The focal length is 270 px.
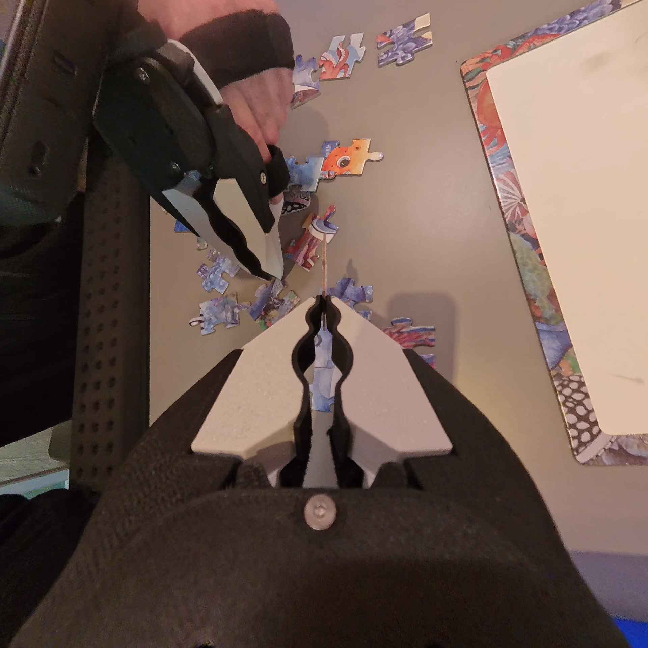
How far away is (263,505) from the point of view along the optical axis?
50 millimetres

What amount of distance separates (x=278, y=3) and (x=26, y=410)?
21.82 inches

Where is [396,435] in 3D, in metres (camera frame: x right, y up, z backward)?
(0.018, -0.027, -0.067)

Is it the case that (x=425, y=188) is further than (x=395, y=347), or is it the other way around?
(x=425, y=188)

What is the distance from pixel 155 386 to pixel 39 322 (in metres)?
0.151

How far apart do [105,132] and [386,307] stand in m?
0.204

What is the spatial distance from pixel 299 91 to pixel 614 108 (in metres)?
0.260

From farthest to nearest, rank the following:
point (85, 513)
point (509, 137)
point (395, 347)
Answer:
point (85, 513) > point (509, 137) > point (395, 347)

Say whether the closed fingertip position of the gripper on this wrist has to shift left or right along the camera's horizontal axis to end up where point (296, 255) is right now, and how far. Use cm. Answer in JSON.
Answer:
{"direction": "left", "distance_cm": 2.6}

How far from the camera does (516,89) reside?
20.3 centimetres

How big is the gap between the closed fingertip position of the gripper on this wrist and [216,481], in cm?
10.9

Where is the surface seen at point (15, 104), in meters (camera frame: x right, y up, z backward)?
(-0.096, 0.069, -0.085)

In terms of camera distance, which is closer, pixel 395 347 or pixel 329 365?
pixel 395 347

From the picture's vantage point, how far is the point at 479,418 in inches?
2.82

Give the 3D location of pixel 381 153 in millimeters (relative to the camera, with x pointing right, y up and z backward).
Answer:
(50, 148, -236)

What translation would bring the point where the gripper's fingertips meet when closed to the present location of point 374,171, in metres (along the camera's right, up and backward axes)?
(0.043, 0.118, -0.085)

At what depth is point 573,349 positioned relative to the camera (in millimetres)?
167

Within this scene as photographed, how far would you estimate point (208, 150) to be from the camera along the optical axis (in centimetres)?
14.2

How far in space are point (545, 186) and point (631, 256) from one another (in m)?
0.067

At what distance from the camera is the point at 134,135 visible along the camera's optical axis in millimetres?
147

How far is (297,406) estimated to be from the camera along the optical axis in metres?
0.074

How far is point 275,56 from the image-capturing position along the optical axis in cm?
14.9

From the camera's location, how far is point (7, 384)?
28.7 centimetres

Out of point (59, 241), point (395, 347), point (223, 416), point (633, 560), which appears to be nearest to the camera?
point (223, 416)

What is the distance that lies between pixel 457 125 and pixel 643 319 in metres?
0.184

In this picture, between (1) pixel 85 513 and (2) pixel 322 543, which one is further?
(1) pixel 85 513

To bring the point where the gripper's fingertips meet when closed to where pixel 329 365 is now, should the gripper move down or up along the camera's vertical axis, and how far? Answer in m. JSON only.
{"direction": "down", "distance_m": 0.049}
